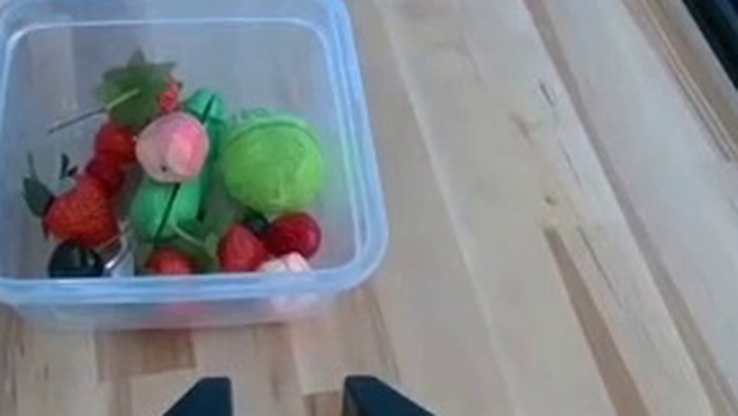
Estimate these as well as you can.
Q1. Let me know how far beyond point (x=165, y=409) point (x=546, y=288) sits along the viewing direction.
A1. 68 mm

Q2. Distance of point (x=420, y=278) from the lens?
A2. 405 mm

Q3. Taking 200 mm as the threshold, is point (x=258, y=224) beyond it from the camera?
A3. Yes

